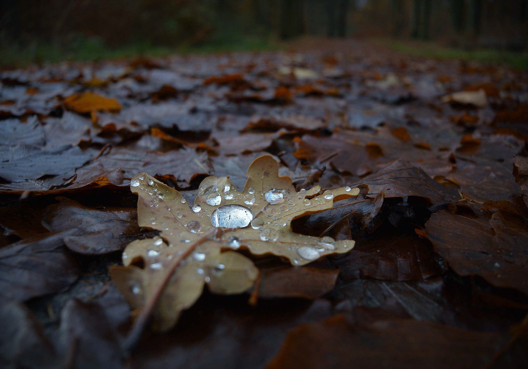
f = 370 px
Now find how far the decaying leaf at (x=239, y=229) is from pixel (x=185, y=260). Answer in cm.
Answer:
about 2.1 cm
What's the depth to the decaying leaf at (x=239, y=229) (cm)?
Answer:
about 11.1 cm
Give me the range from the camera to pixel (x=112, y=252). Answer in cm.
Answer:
about 11.0 cm
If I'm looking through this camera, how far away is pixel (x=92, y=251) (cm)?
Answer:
about 10.7 cm
